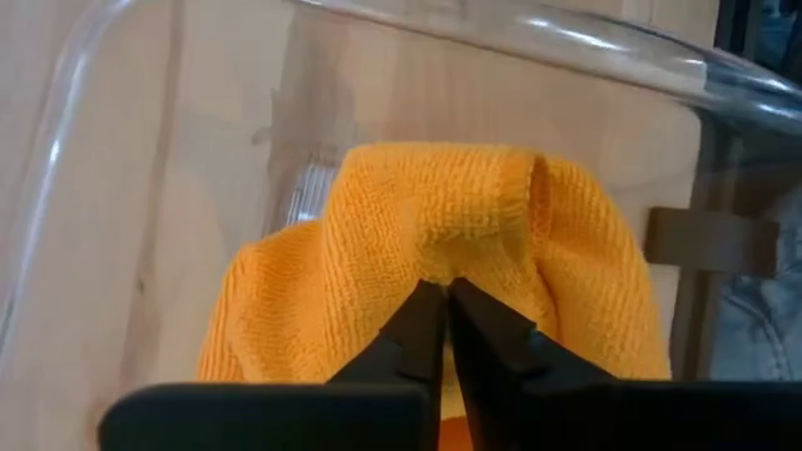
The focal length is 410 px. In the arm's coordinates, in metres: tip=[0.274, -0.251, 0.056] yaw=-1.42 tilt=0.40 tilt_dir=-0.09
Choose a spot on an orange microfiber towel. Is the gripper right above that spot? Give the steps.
Orange microfiber towel: at (426, 238)
Spot straight below the gripper: (411, 278)
Error right in the image ~ -0.006 m (as if seen from straight overhead; perspective puts the point's pixel right of the landing spot)
Error up in the image ~ 0.016 m
Image right, in the arm's axes = (cos(yaw), sin(yaw)) = (cos(-1.42), sin(-1.42)) = (0.150, -0.989)
Image up, in the arm's axes = (-sin(yaw), cos(yaw)) = (0.989, 0.150)
Move = error right * image right + error up * image up = -0.006 * (0.150, -0.989) + 0.016 * (0.989, 0.150) = (0.015, 0.008) m
Target = tip + move = (0.274, -0.251) + (0.015, 0.008) = (0.289, -0.243) m
Length of the move = sqrt(0.015**2 + 0.008**2) = 0.017 m
Lined up (within 0.02 m)? 0.017 < 0.02, so yes
